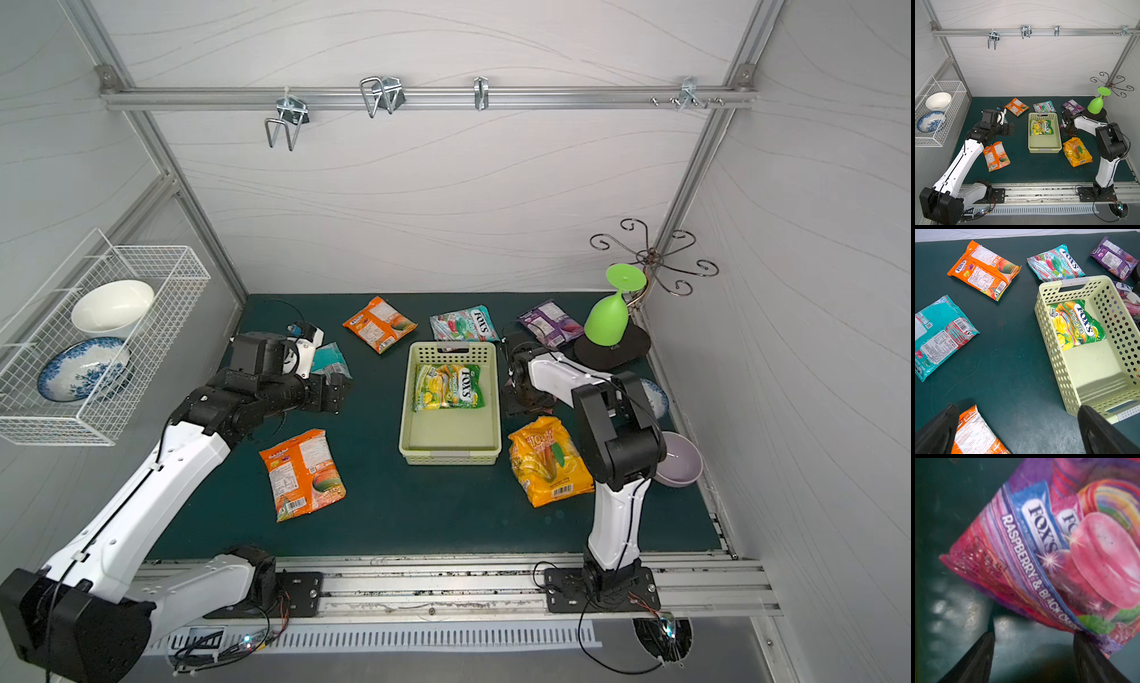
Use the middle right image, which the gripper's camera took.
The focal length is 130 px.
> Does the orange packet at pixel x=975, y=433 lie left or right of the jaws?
Left, that's it.
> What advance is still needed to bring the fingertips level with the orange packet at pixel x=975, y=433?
It's 7.8 centimeters.
